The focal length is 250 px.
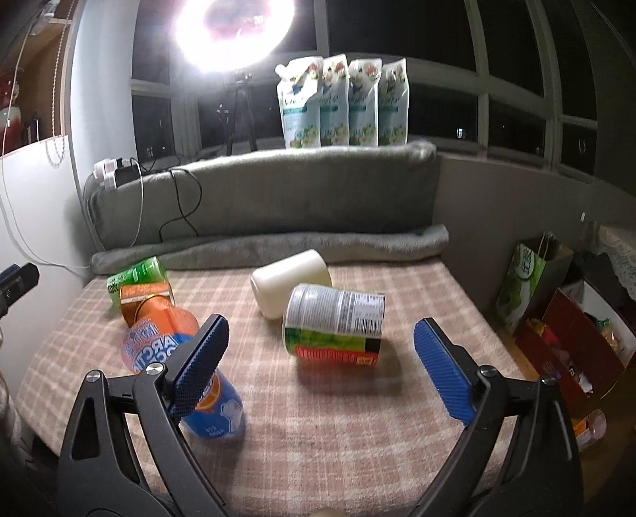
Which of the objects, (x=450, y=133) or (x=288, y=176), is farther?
(x=450, y=133)

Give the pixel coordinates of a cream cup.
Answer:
(291, 286)

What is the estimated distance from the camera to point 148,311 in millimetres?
245

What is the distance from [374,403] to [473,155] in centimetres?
137.4

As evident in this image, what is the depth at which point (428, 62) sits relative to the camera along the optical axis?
0.869m

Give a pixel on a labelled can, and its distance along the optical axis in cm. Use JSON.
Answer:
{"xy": [338, 322], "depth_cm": 21.9}

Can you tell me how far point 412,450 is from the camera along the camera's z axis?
151 mm

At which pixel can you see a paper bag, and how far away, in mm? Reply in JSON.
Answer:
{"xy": [521, 286], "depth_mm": 466}

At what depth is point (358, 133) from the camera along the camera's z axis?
498mm

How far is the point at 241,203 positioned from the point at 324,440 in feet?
1.318

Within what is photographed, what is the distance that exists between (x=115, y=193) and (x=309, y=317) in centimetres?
53.9

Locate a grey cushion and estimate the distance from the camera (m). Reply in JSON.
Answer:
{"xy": [270, 199], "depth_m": 0.437}

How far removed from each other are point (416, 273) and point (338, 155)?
0.799 feet

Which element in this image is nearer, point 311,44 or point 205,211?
point 205,211

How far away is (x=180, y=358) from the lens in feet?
0.237

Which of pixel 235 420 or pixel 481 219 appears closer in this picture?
pixel 235 420

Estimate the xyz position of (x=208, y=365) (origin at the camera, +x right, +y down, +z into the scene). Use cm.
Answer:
(-4.4, 4.6, 8.3)

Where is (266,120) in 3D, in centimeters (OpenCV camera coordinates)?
(-26.2, -64.5, 106.5)

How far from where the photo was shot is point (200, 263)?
44.2cm

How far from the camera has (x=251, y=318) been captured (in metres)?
0.328

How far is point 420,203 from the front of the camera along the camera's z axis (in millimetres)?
444
